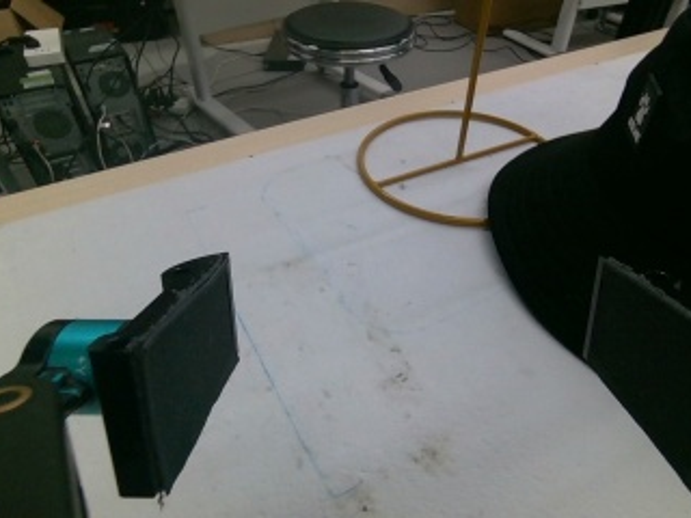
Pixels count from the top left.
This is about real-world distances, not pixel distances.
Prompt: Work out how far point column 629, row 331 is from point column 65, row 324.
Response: roughly 10.1 cm

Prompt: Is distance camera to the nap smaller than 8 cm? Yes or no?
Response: This photo doesn't show any nap.

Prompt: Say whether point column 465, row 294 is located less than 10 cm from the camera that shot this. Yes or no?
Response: no

